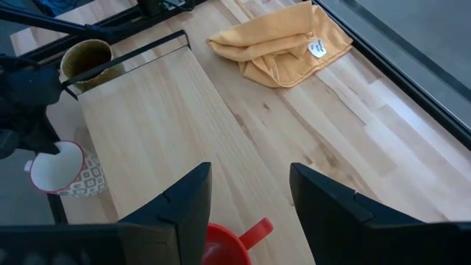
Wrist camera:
3.1 centimetres forward along the gripper axis — would that still leave it short of the red mug at <226, 246>? -> yes
lateral/vertical alignment correction for the red mug at <226, 246> -> left 1.8 centimetres; down 11.9 centimetres
What is the forward (approach-axis) distance from the jaw tips to the white mug at <66, 173>? -> 23.4 centimetres
Quick one: lateral offset from the jaws to the handle at <260, 230>? -> right 1.3 centimetres
Project the fingertip-to-handle at <260, 230> vector onto the approach axis: how long is it? -> 7.7 centimetres
does the tool need to go right to center on the white mug at <66, 173> -> no
